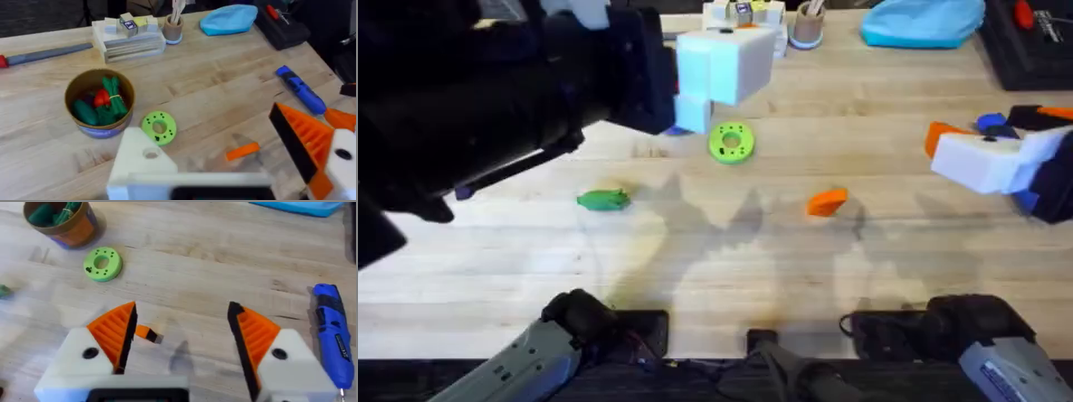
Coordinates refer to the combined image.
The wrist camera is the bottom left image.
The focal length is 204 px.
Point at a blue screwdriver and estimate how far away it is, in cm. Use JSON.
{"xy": [332, 335], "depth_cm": 38.3}
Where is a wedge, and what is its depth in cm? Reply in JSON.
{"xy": [145, 333], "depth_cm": 36.5}
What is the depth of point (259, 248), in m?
0.496
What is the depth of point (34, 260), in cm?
52.4
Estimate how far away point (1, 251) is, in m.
0.539
